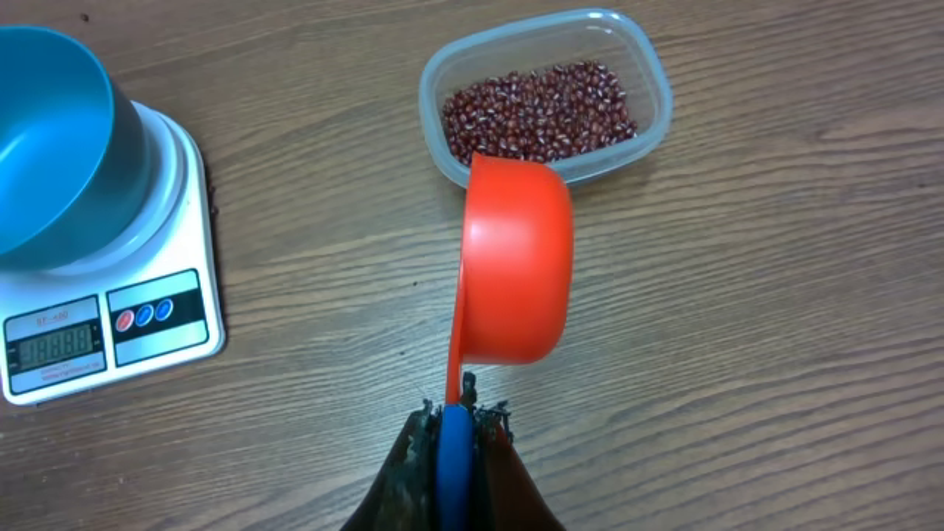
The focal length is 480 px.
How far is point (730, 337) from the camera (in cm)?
33.1
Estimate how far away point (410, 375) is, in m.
0.335
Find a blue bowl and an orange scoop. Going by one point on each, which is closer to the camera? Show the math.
Blue bowl: at (74, 140), depth ≈ 35.8 cm
Orange scoop: at (516, 258), depth ≈ 10.2 cm
Compare the depths: 10.2 < 35.8
Closer: orange scoop
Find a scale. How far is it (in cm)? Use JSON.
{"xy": [109, 317], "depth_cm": 33.8}
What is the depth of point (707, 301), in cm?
34.0
